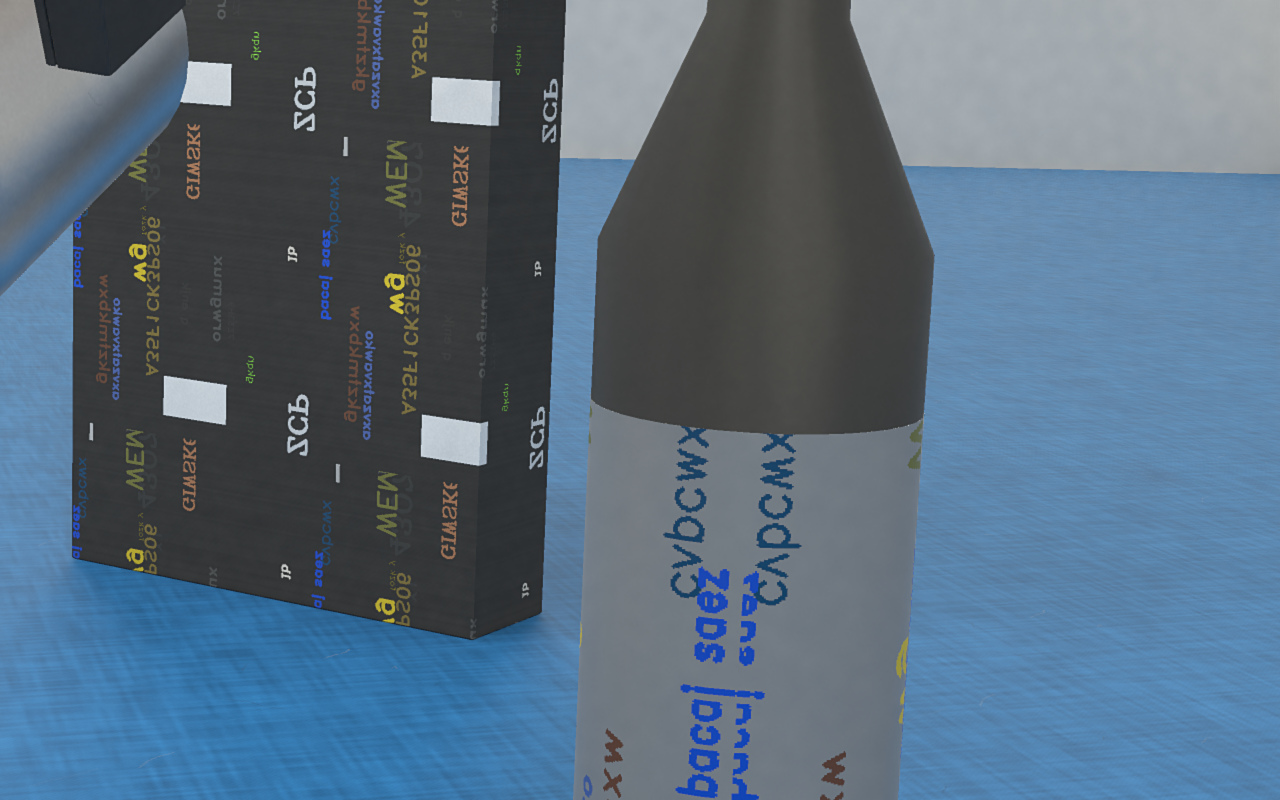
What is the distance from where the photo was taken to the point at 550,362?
0.88m

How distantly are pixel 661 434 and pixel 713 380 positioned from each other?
0.057 ft

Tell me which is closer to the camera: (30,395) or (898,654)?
(898,654)

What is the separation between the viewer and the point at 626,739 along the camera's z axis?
501 millimetres

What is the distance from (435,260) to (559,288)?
44.09 inches

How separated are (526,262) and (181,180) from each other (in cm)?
14.9

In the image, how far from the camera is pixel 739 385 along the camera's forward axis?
477 millimetres

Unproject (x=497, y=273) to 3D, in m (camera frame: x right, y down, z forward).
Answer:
(-0.053, -0.047, 0.839)

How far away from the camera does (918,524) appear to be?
109.3cm

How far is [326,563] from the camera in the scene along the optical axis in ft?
2.90

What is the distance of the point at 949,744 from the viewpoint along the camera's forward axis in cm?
75.8

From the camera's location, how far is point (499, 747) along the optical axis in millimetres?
734

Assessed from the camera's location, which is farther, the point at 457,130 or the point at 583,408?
the point at 583,408

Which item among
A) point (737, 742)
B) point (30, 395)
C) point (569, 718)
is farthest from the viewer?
point (30, 395)

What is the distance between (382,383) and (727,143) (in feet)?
1.31

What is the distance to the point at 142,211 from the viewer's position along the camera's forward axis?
0.91 m

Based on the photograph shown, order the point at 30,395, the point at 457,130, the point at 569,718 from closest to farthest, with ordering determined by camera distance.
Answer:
the point at 569,718, the point at 457,130, the point at 30,395

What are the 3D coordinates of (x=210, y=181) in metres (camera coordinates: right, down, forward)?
(-0.169, -0.086, 0.890)

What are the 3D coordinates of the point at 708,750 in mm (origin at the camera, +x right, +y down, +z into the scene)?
(15, 76, 491)

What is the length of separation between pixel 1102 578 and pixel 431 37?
39.2cm

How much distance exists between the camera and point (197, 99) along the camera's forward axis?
888 millimetres

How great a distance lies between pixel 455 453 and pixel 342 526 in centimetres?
6.3
